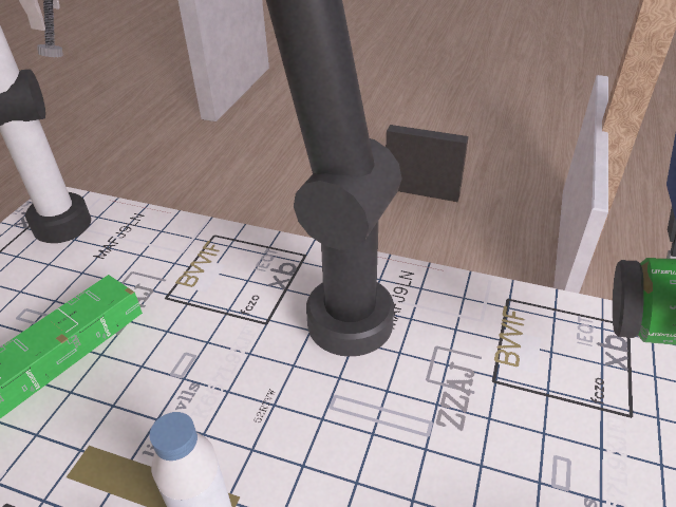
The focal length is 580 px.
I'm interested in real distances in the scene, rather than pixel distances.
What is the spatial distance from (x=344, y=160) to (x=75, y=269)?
419mm

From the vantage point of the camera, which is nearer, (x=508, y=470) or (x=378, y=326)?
(x=508, y=470)

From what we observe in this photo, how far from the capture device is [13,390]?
1.832 feet

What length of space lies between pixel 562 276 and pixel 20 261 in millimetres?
1399

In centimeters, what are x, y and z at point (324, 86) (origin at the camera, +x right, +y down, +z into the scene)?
(-1.0, -12.5, 43.6)

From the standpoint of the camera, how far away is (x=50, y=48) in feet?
3.247

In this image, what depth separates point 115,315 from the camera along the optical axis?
2.056 feet

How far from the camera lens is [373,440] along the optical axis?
21.06 inches

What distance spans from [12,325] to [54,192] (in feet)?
0.569

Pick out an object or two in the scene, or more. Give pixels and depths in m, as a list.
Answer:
- bottle (186, 465): 0.403 m
- jar (645, 300): 0.425 m
- bolt (49, 27): 0.978 m

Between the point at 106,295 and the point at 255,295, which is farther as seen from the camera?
the point at 255,295

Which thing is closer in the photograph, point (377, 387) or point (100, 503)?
point (100, 503)

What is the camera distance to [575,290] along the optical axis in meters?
1.543

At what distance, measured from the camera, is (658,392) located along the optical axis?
568 millimetres

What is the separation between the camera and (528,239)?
79.12 inches

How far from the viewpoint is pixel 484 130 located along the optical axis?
2.563 m

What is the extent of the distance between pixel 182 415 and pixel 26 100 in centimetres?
43.0

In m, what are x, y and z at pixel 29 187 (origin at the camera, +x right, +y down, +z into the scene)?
(-0.378, -0.081, 0.713)
